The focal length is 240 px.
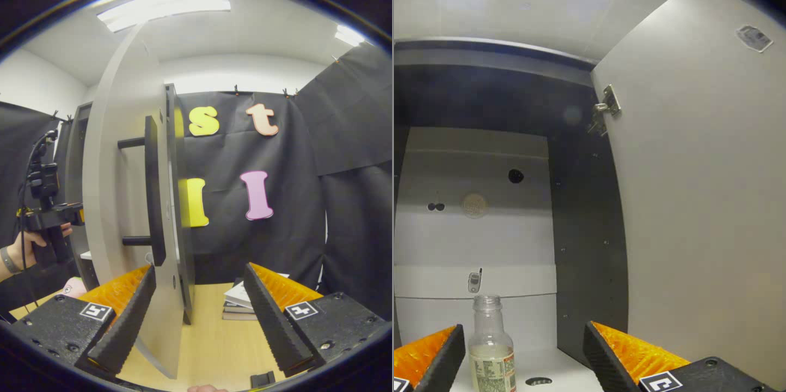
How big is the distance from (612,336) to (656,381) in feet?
0.184

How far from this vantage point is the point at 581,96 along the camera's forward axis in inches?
15.26

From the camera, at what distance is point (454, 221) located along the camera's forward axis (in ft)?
1.312

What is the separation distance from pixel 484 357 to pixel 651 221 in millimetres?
265

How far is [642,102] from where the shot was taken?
0.275 m

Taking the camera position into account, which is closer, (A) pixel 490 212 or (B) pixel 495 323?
(B) pixel 495 323

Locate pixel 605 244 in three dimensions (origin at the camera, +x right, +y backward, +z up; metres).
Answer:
(0.023, -0.331, -0.076)

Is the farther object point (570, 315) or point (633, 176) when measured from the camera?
point (570, 315)

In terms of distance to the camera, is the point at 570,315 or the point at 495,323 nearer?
the point at 495,323

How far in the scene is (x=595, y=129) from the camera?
37.1cm

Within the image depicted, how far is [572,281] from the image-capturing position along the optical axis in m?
0.404

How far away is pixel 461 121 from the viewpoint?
433 mm

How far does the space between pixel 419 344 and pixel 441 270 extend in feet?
1.113

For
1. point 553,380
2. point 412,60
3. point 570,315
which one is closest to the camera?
point 412,60

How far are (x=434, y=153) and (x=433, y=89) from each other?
17.9 centimetres

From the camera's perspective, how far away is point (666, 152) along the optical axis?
248 millimetres

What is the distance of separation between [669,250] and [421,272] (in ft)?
1.347

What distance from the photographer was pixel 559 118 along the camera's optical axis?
1.532 feet

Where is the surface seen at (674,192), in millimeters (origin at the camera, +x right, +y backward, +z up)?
(88, -236, 6)

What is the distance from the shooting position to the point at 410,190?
373mm

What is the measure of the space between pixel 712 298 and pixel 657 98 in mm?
238

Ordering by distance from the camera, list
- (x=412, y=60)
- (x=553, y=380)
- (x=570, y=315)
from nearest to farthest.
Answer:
(x=412, y=60) < (x=553, y=380) < (x=570, y=315)

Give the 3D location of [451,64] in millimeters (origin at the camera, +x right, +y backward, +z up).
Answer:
(-173, -249, 222)
